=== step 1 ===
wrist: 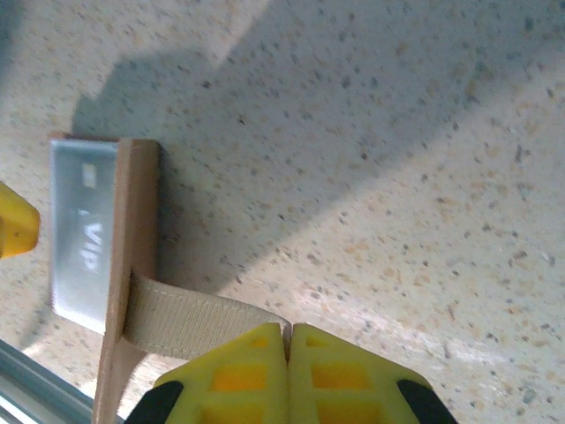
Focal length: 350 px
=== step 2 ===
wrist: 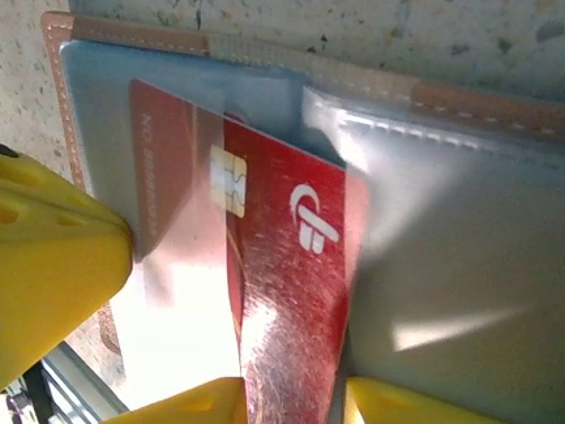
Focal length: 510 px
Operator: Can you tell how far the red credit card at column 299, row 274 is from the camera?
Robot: approx. 3.4 inches
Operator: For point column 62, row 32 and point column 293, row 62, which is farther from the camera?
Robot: point column 62, row 32
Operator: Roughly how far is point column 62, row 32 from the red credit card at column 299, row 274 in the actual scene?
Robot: approx. 3.6 inches
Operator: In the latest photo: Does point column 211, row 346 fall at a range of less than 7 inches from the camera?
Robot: yes
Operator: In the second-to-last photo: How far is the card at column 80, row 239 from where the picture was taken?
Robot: approx. 6.7 inches
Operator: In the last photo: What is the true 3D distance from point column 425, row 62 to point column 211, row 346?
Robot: approx. 3.0 inches
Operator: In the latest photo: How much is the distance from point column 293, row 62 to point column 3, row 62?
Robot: approx. 5.0 inches
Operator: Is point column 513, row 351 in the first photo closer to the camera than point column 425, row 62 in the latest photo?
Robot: no
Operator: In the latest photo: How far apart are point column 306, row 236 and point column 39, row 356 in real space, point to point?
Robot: approx. 2.4 inches
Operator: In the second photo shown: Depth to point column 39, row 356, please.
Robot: approx. 4.0 inches
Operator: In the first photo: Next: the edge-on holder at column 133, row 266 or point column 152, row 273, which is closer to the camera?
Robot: the edge-on holder at column 133, row 266
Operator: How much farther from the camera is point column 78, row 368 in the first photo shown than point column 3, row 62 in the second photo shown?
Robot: 1.9 inches
